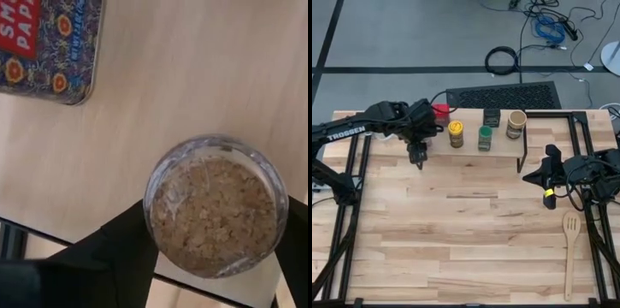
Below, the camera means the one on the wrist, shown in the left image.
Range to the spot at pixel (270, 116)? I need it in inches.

4.4 in

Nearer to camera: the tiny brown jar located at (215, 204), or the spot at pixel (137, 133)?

The tiny brown jar located at (215, 204)

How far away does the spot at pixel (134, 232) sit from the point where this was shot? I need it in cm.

7.4 cm

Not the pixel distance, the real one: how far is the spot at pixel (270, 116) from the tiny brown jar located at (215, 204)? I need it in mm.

59 mm

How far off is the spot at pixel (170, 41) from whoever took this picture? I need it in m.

0.123 m

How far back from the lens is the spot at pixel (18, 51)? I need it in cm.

9.7 cm

